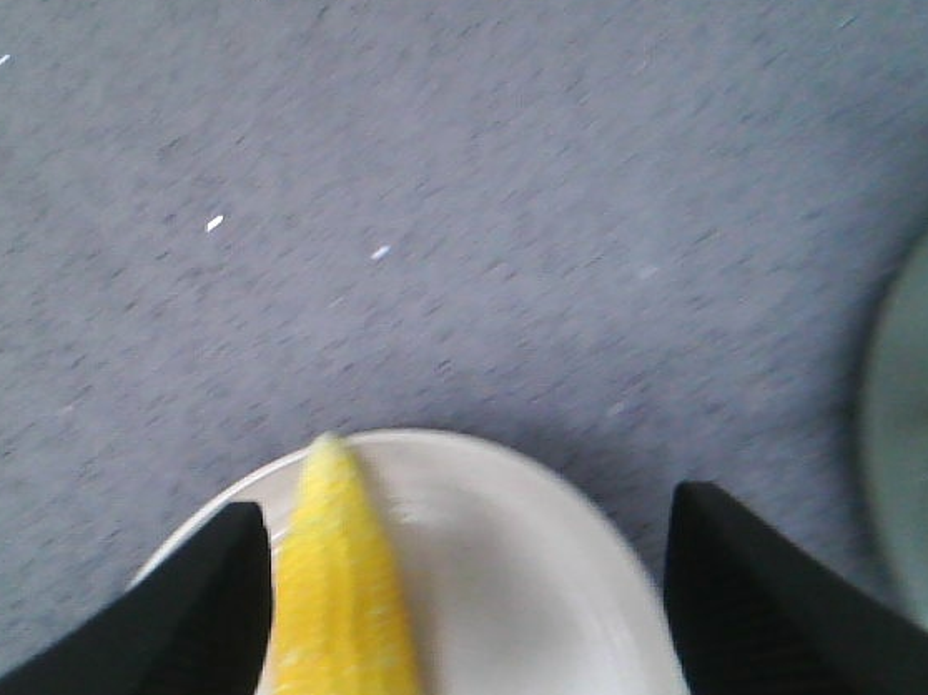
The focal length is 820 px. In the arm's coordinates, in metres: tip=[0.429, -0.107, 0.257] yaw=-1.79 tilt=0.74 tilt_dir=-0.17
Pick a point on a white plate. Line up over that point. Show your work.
White plate: at (552, 672)
Going straight down, the gripper lands at: (475, 608)
Gap right in the picture ≈ 0.026 m
Gap up in the picture ≈ -0.019 m
Picture right, in the arm's axes = (cos(yaw), sin(yaw)) = (cos(-1.79), sin(-1.79)) = (-0.217, -0.976)
Picture up, in the arm's axes = (-sin(yaw), cos(yaw)) = (0.976, -0.217)
Move = gap right · picture right + gap up · picture up = 0.026 · (-0.217, -0.976) + (-0.019) · (0.976, -0.217) = (-0.024, -0.021) m
Target = tip + move = (0.429, -0.107) + (-0.024, -0.021) = (0.405, -0.128) m
Distance to move = √((-0.024)² + (-0.021)²) = 0.032 m
Lined up already (within 0.02 m)? 0.032 ≥ 0.02, so no
